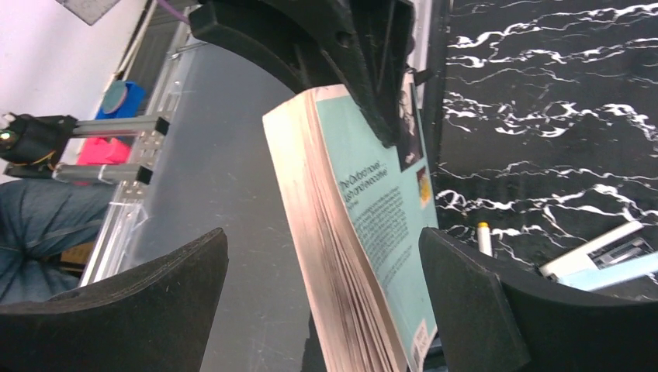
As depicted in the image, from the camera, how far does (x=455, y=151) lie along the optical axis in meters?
0.46

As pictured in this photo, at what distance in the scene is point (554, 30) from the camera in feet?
1.53

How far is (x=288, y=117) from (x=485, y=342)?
121 mm

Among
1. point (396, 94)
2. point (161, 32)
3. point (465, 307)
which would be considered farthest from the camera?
point (161, 32)

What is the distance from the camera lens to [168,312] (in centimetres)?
9.2

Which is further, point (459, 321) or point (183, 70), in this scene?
point (183, 70)

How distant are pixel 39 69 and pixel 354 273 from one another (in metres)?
2.31

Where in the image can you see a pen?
(483,236)

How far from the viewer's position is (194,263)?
0.11 metres

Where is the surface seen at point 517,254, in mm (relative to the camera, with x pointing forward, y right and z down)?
(387, 217, 75)

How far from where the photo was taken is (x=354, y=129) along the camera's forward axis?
179 millimetres

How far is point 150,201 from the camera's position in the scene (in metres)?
0.63

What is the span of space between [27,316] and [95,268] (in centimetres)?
69.9

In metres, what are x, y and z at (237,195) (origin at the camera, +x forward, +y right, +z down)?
(0.561, -0.154, 0.010)

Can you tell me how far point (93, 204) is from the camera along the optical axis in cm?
78.1

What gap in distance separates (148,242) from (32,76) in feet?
5.93

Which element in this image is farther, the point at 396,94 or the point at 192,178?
the point at 192,178

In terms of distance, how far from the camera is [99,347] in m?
0.06
